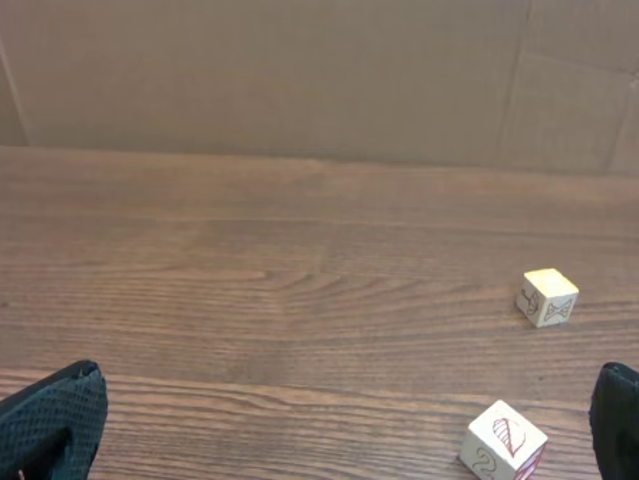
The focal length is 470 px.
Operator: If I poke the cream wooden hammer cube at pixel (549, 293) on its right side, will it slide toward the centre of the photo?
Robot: Yes
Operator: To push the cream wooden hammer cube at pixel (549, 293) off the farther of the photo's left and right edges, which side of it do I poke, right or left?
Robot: Right
